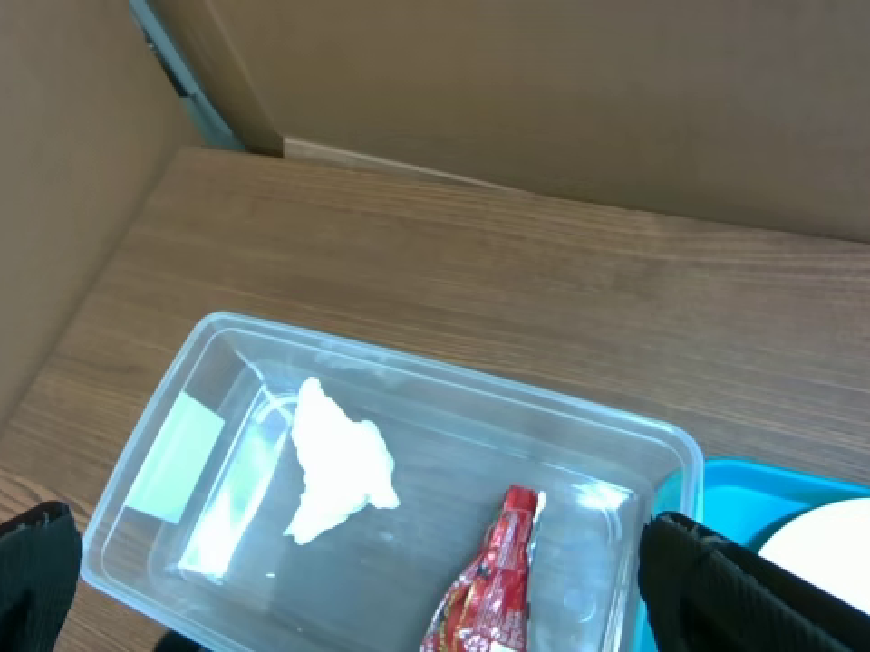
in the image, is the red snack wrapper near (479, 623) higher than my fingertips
No.
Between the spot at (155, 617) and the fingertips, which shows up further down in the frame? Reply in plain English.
The spot at (155, 617) is further down in the frame.
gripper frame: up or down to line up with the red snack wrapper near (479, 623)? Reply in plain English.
In the gripper's frame, pointing straight at the red snack wrapper near (479, 623) requires the gripper to move down.
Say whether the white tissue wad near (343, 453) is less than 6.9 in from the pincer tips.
no
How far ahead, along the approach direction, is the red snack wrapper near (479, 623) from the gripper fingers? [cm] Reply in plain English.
Measured along the approach axis, the fingertips are short of the red snack wrapper near (479, 623) by 16.2 cm.
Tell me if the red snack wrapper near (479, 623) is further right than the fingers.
yes
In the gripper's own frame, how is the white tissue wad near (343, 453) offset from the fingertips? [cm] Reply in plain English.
Measured from the fingertips in the tool frame, the white tissue wad near (343, 453) lies 1.2 cm left, 17.6 cm down and 24.5 cm forward.
